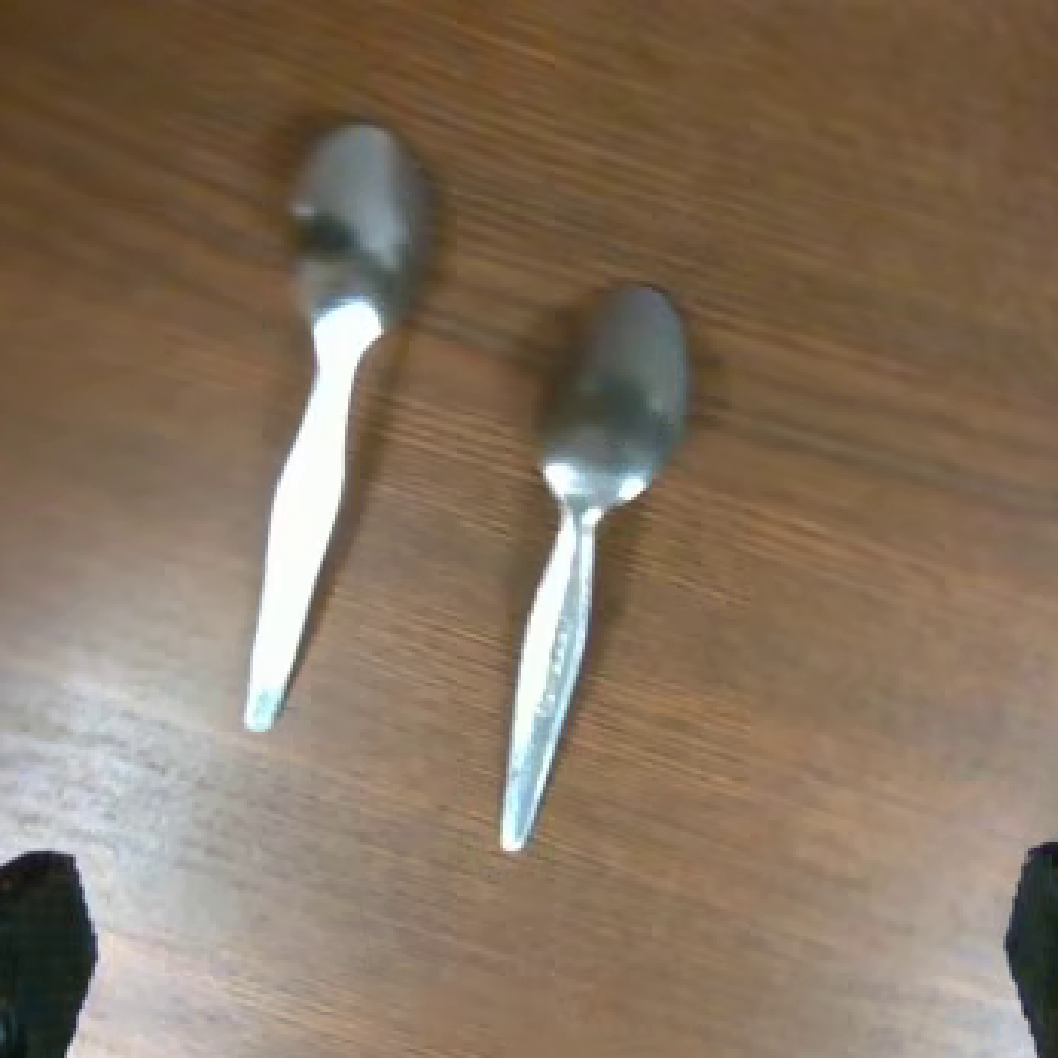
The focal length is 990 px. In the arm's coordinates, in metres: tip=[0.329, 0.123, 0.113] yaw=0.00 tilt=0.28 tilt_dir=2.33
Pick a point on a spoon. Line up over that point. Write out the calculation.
Spoon: at (611, 431)
Spot straight below the gripper: (664, 566)
Offset right in the image ≈ -0.011 m
Offset up in the image ≈ 0.029 m
Image right, in the arm's axes = (cos(yaw), sin(yaw)) = (cos(0.00), sin(0.00)) = (1.000, 0.000)
Image up, in the arm's axes = (-sin(yaw), cos(yaw)) = (0.000, 1.000)
Move = offset right × image right + offset up × image up = -0.011 × (1.000, 0.000) + 0.029 × (0.000, 1.000) = (-0.011, 0.029) m
Goal = tip + move = (0.329, 0.123) + (-0.011, 0.029) = (0.318, 0.152) m
Distance to move = √((-0.011)² + 0.029²) = 0.031 m
Lined up already (within 0.02 m)? 0.031 ≥ 0.02, so no
